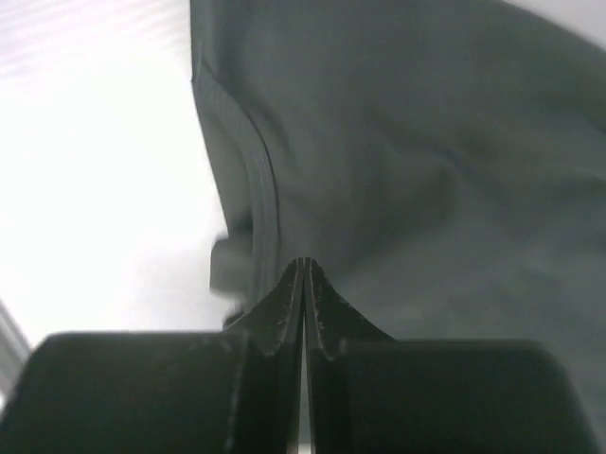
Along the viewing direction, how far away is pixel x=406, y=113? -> 18.3 cm.
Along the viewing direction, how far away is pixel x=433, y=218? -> 20.4 cm.
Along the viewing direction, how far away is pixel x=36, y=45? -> 16.3 cm.
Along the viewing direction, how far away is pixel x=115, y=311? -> 22.6 cm.
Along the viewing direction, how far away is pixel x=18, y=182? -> 18.9 cm.
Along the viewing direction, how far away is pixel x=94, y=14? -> 15.8 cm.
